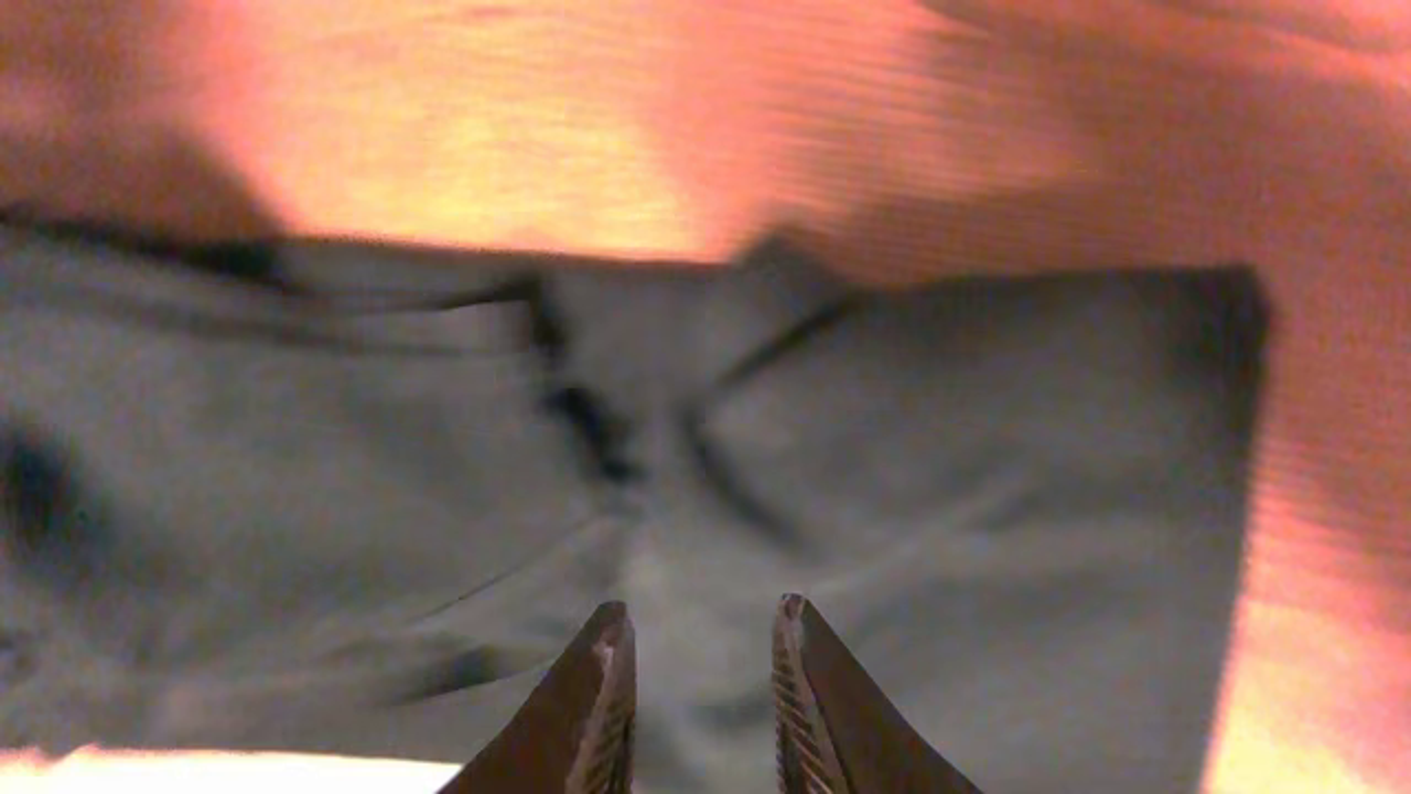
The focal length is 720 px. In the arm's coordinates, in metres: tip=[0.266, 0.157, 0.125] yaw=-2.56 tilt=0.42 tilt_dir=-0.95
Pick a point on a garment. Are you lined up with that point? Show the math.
Garment: pixel (408, 464)
Where the gripper would land: (708, 500)
Offset right in the picture ≈ -0.098 m
Offset up in the picture ≈ 0.011 m
Picture right, in the arm's axes = (cos(yaw), sin(yaw)) = (cos(-2.56), sin(-2.56)) = (-0.836, -0.549)
Picture up, in the arm's axes = (-sin(yaw), cos(yaw)) = (0.549, -0.836)
Move = offset right · picture right + offset up · picture up = -0.098 · (-0.836, -0.549) + 0.011 · (0.549, -0.836) = (0.088, 0.045) m
Goal = tip + move = (0.266, 0.157) + (0.088, 0.045) = (0.354, 0.202) m
Distance to move = √(0.088² + 0.045²) = 0.099 m
Lined up (within 0.02 m)? 0.099 ≥ 0.02, so no
